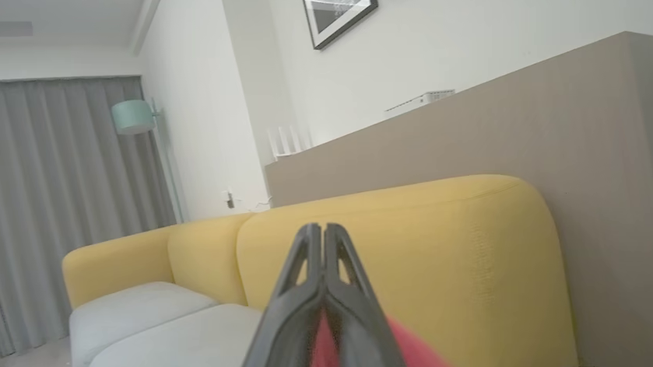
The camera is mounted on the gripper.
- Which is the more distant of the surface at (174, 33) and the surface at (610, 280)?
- Between the surface at (174, 33) and the surface at (610, 280), the object deeper in the scene is the surface at (174, 33).
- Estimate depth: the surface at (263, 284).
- From the look of it, the surface at (263, 284) is 1.39 metres from the camera.
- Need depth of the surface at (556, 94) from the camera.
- The surface at (556, 94) appears at a camera distance of 0.82 metres.
